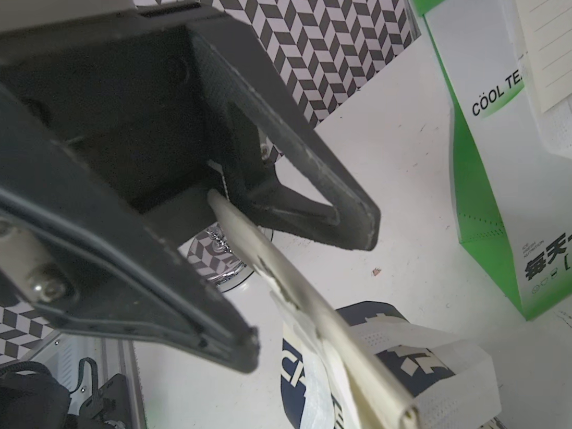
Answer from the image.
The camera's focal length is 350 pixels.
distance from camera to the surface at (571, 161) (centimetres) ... 21
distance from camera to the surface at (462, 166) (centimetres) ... 24
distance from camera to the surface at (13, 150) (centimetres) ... 9
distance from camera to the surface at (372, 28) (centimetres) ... 64
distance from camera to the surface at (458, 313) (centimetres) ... 31
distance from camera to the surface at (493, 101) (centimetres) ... 20
